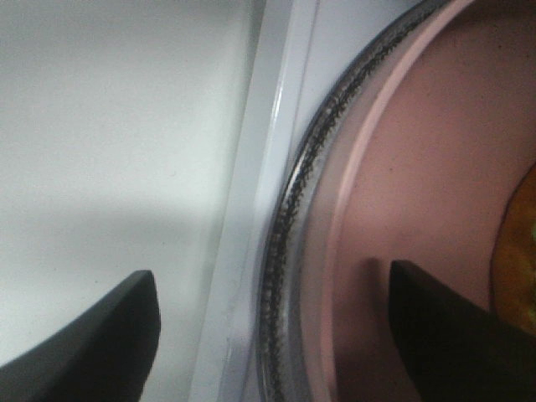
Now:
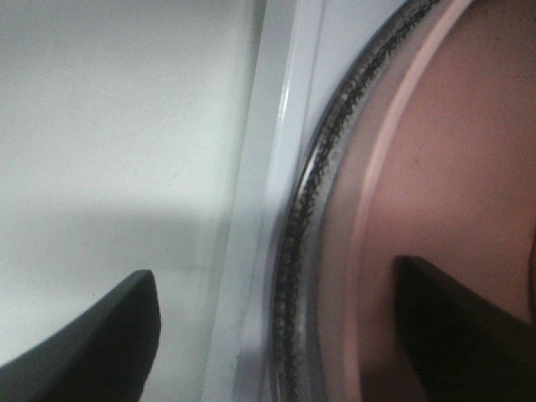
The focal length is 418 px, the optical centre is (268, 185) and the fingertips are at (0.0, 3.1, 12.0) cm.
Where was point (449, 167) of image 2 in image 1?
[420, 173]
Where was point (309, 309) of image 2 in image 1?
[292, 297]
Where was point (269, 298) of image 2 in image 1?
[257, 286]
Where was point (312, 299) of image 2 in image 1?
[295, 288]
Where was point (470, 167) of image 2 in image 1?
[440, 173]
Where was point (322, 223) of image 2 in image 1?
[305, 222]
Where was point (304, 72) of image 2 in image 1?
[294, 87]
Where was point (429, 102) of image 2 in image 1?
[401, 117]
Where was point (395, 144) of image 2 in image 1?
[369, 155]
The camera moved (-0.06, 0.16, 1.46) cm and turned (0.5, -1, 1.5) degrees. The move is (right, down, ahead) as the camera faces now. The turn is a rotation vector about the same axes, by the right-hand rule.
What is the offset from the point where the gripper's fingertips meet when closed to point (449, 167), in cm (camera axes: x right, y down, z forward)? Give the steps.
Same point in image 1: (420, 173)
Lens distortion: small
Corrected for the turn = (420, 173) rotated by (-0.5, 1, -1.5) degrees = (428, 172)
Parallax in x = 428 - 449 = -21 px
Pixels from centre = 428 - 268 = 160 px
Depth = (focal length · move right - pixels from centre · move ahead) / parallax = (418 · (-0.06) - 160 · 1.46) / (-21) = (-25.08 - 233.6) / (-21) = -258.68 / (-21) = 12.3 cm
Right of the camera = (x - centre x) · depth / focal length = (449 - 268) · 12.3 / 418 = 5.3 cm
Down from the camera = (y - centre y) · depth / focal length = (167 - 185) · 12.3 / 418 = -0.5 cm
Offset = (right, down, depth) - fingertips = (5.3, -0.5, 12.3) - (0.0, 3.1, 12.0) = (5.3, -3.6, 0.3) cm
Between the fingers? no
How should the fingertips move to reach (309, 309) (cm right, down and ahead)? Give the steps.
Same point in image 1: (292, 297)
Lens distortion: small
Corrected for the turn = (292, 297) rotated by (-0.5, 1, -1.5) degrees = (302, 300)
Parallax in y = 300 - 309 = -9 px, too small to triangulate
Depth ≈ 11.2 cm
Right of the camera = (x - centre x) · depth / focal length = (309 - 268) · 11.2 / 418 = 1.1 cm
Down from the camera = (y - centre y) · depth / focal length = (309 - 185) · 11.2 / 418 = 3.3 cm
Offset = (right, down, depth) - fingertips = (1.1, 3.3, 11.2) - (0.0, 3.1, 12.0) = (1.1, 0.2, -0.8) cm
Between the fingers? yes
